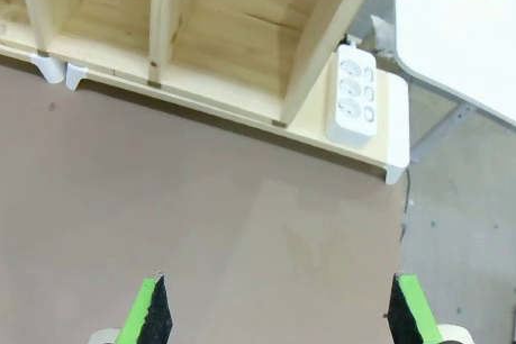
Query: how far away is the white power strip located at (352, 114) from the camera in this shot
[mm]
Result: 595 millimeters
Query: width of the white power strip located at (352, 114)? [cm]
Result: 7.7 centimeters
